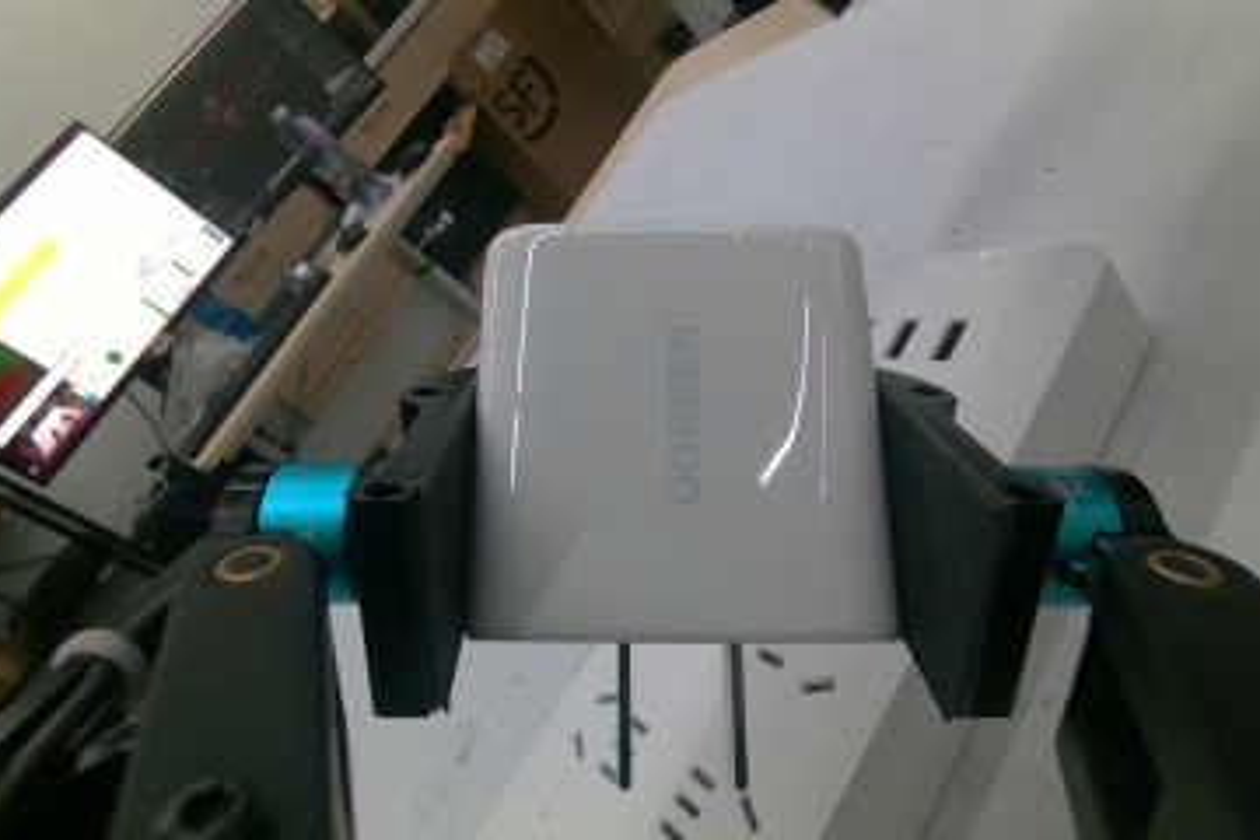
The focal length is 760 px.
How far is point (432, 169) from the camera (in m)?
1.472
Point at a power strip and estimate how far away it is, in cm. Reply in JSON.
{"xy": [1013, 323], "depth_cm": 17.5}
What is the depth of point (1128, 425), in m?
0.173
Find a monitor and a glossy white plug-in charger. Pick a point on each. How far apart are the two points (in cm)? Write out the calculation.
Monitor: at (12, 341), depth ≈ 138.0 cm
Glossy white plug-in charger: at (680, 509), depth ≈ 7.5 cm
Offset in the image plane ≈ 110.0 cm
Depth offset = 138.0 - 7.5 = 130.5 cm
Straight-line distance = √(offset in the image plane² + depth offset²) = √(110.0² + 130.5²) = 170.7 cm
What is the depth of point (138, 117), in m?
1.508
